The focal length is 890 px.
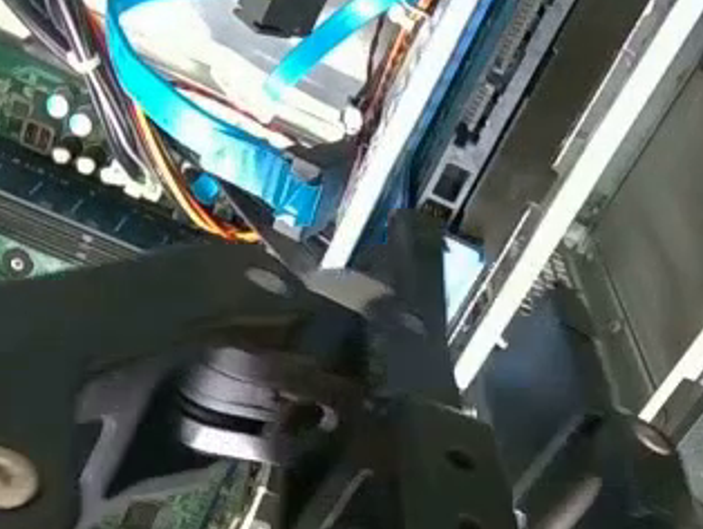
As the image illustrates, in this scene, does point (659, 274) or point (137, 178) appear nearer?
point (659, 274)

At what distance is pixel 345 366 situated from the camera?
11.3cm

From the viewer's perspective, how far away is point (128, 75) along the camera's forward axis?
6.74 inches

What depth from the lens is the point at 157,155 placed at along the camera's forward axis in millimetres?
283

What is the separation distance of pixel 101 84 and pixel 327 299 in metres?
0.18

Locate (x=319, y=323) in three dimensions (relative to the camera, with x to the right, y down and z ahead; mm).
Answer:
(-4, 7, 110)

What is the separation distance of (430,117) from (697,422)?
8.9 cm

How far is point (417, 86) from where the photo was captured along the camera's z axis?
0.19m

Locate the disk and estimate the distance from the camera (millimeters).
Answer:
(540, 50), 178 millimeters

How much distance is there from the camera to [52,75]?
0.33 metres

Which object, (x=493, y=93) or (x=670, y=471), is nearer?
(x=670, y=471)

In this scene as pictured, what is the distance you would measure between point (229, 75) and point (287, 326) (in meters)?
0.18

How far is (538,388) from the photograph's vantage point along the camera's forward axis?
0.439 feet

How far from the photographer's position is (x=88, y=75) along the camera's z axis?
26.9cm

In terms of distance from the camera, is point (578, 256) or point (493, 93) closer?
point (493, 93)

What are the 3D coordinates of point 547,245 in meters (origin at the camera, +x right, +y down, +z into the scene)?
(0.043, -0.004, 0.194)

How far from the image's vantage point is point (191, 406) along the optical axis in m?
0.10
